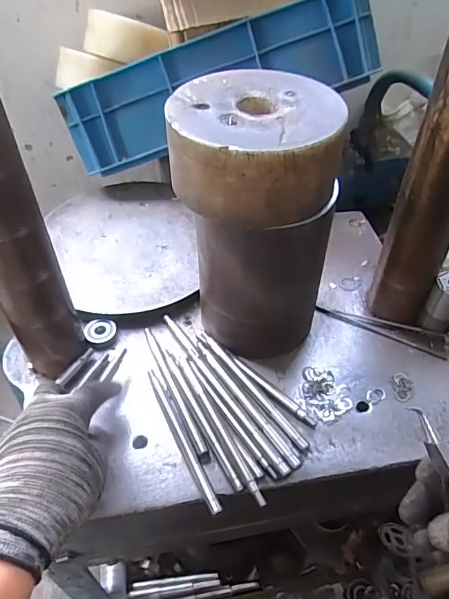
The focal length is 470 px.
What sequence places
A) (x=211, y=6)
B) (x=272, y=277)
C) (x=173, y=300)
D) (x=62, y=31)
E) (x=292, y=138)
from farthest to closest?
(x=62, y=31), (x=211, y=6), (x=173, y=300), (x=272, y=277), (x=292, y=138)

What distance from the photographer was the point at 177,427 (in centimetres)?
46.3

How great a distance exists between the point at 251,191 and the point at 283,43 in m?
0.36

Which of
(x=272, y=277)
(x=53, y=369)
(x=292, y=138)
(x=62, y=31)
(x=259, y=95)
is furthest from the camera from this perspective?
(x=62, y=31)

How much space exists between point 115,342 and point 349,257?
0.33 m

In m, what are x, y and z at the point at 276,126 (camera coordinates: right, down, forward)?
(0.040, -0.133, 0.365)

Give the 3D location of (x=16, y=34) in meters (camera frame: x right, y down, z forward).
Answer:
(-0.359, -0.456, 0.820)

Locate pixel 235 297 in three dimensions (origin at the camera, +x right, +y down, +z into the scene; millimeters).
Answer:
(10, -2, 465)

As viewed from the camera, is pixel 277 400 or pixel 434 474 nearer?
pixel 434 474

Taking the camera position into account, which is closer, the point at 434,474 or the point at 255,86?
the point at 434,474

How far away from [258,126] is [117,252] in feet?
1.02

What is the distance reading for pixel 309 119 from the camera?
14.67 inches

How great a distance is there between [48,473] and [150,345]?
0.700 ft

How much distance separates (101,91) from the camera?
2.088 ft

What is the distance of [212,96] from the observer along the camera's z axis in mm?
401

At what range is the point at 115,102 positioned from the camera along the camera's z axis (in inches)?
25.31

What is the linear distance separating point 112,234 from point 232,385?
0.934ft

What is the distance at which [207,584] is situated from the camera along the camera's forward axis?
688 mm

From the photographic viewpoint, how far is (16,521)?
1.000 ft

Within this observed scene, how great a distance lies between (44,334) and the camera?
18.71 inches

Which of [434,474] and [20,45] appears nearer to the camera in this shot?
[434,474]

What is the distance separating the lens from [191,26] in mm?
623

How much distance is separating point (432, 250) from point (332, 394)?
0.18m
